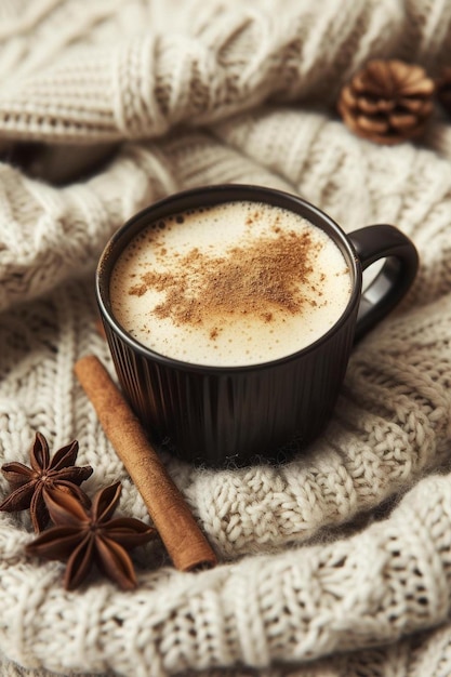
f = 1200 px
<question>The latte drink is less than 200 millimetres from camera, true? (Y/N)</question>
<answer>N.</answer>
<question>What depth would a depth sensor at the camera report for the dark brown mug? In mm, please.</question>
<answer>352</answer>
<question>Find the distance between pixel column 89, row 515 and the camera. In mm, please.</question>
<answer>367</answer>
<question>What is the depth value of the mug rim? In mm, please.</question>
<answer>400</answer>
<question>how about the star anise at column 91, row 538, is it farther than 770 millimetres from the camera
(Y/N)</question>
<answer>N.</answer>
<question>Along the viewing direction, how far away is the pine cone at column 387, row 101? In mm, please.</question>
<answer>466</answer>
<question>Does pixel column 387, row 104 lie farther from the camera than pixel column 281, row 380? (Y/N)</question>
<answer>Y.</answer>
